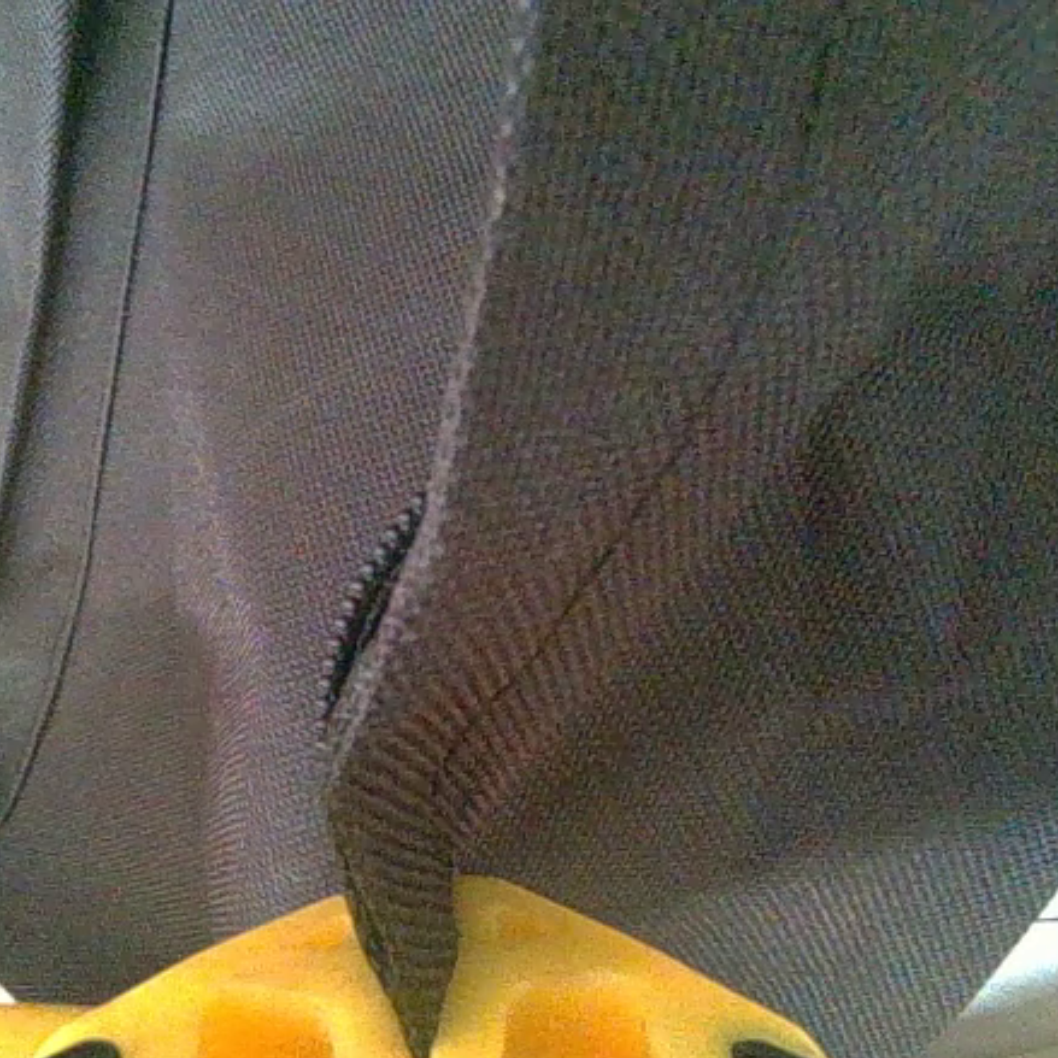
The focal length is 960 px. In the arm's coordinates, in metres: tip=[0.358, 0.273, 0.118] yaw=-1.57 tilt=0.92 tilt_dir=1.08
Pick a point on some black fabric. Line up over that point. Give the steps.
Black fabric: pixel (798, 676)
Spot straight below the gripper: (690, 832)
Gap right in the image ≈ 0.007 m
Gap up in the image ≈ 0.020 m
Image right, in the arm's axes = (cos(yaw), sin(yaw)) = (cos(-1.57), sin(-1.57)) = (0.001, -1.000)
Image up, in the arm's axes = (-sin(yaw), cos(yaw)) = (1.000, 0.001)
Move = gap right × image right + gap up × image up = 0.007 × (0.001, -1.000) + 0.020 × (1.000, 0.001) = (0.020, -0.007) m
Goal = tip + move = (0.358, 0.273) + (0.020, -0.007) = (0.378, 0.266) m
Length of the move = √(0.020² + (-0.007)²) = 0.021 m
Lined up before the move (within 0.02 m)? 0.021 ≥ 0.02, so no
